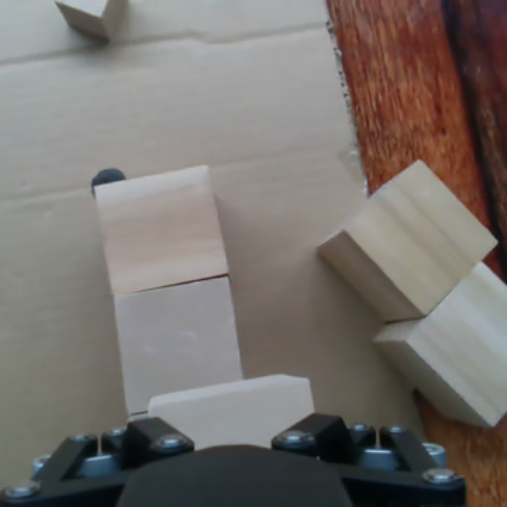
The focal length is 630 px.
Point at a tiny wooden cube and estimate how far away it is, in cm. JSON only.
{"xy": [413, 244], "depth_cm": 32.8}
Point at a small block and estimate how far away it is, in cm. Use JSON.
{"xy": [472, 352], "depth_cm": 32.2}
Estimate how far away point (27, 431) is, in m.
0.370
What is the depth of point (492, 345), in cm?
32.3
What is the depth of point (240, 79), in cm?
40.1
